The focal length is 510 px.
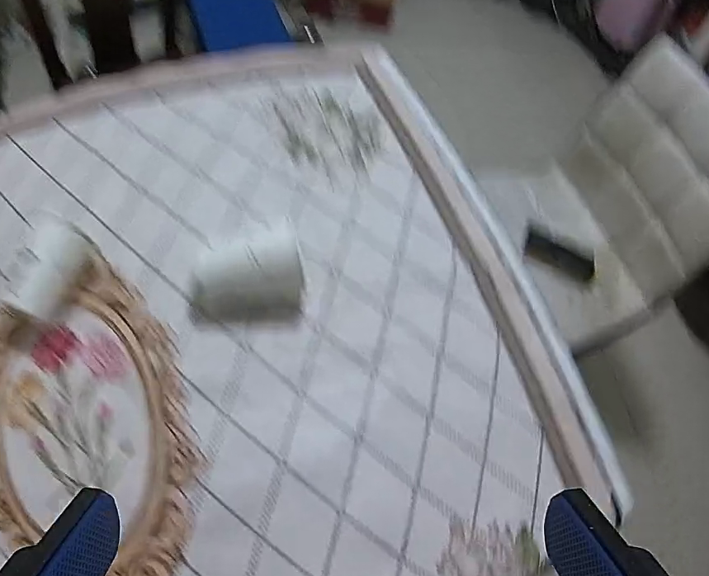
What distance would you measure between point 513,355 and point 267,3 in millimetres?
1667

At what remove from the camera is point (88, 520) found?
0.290 ft

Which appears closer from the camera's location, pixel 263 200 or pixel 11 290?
pixel 11 290

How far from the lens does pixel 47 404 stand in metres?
0.385

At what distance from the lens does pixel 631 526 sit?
1127 millimetres

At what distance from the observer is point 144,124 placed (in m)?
0.570

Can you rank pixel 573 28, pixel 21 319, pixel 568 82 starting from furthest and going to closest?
pixel 573 28
pixel 568 82
pixel 21 319

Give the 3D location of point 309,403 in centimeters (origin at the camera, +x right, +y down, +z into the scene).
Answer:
(-3.8, 10.0, 43.2)

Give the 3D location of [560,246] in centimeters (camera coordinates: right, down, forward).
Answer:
(41.7, -9.1, 97.1)

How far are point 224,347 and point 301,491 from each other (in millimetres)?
146

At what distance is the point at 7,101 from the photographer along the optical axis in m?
1.531

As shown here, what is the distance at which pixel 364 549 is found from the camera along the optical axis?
375 millimetres

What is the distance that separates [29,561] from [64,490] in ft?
1.163

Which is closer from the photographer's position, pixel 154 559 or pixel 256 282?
pixel 154 559

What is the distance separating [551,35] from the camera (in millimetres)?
2453

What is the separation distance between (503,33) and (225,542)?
2.636m

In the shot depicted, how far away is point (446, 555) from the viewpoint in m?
0.382

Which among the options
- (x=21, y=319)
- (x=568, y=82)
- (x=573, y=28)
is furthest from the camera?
(x=573, y=28)

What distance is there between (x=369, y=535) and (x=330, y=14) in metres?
2.151

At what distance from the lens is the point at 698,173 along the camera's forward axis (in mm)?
784

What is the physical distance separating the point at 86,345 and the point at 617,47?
2838mm

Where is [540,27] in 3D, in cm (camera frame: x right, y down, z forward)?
(104.6, -149.0, 247.2)

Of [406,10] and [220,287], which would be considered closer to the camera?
[220,287]
